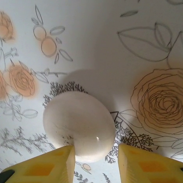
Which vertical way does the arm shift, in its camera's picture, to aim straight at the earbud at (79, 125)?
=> up
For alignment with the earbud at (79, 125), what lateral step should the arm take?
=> left 1.0 centimetres
